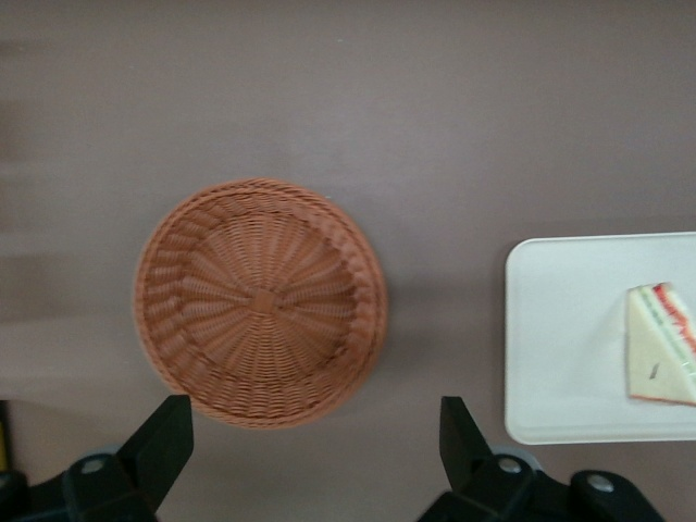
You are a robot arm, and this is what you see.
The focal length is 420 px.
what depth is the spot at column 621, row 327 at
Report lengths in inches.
Maybe 20.6 in.
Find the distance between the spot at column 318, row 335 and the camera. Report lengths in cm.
I'd say 52.4 cm.
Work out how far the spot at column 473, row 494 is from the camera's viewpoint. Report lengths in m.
I'd say 0.092 m.
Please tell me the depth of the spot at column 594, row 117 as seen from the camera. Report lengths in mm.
Approximately 494 mm.
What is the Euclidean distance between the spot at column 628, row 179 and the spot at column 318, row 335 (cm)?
About 41.8 cm apart.
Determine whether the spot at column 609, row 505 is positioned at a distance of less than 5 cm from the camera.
no
